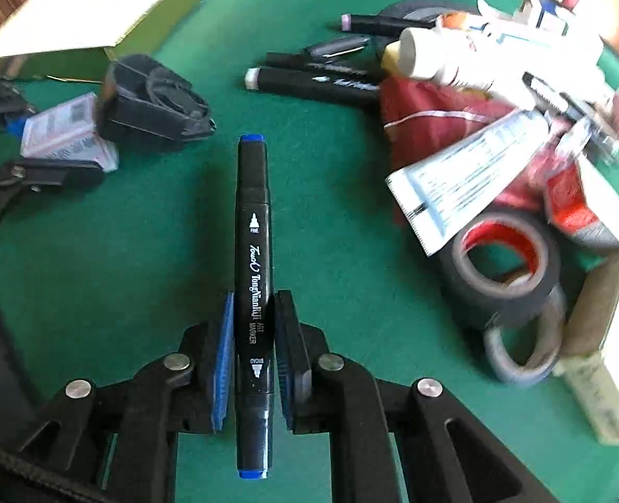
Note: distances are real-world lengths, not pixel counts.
Operator: Give me the direct distance from the spot at pixel <92, 239> to the spot at pixel <488, 88>. A rough figure will do.
Robot: 249 millimetres
Operator: Could you estimate how far the spot at pixel <92, 239> is from the camera? A rough figure will do.
Robot: 151 millimetres
Operator: Please tell me the depth of the spot at pixel <36, 267> as seen from the camera. A rough figure will do.
Robot: 143 millimetres
Operator: Camera distance of the spot at pixel <405, 1>? A rough figure will do.
Robot: 236 millimetres
